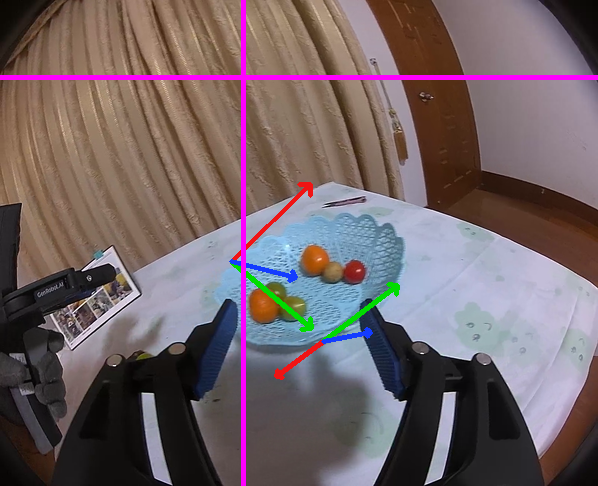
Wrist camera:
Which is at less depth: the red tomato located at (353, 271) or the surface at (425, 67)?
the red tomato located at (353, 271)

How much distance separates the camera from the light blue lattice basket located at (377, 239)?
around 26.2 centimetres

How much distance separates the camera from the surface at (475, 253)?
around 22.1 centimetres

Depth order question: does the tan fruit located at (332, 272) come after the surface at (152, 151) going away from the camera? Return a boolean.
false

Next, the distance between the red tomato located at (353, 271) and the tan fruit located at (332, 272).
around 2.6 centimetres

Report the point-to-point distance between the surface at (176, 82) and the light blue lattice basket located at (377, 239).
around 91.6 centimetres

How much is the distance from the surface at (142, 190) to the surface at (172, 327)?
around 68.8 centimetres

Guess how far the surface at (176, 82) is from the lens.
around 63.4 centimetres

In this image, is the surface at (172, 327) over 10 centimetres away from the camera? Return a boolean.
true

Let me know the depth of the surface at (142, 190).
around 74.1 centimetres

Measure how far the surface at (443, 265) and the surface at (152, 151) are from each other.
around 98.4 centimetres

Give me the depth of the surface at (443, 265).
around 23.1 centimetres

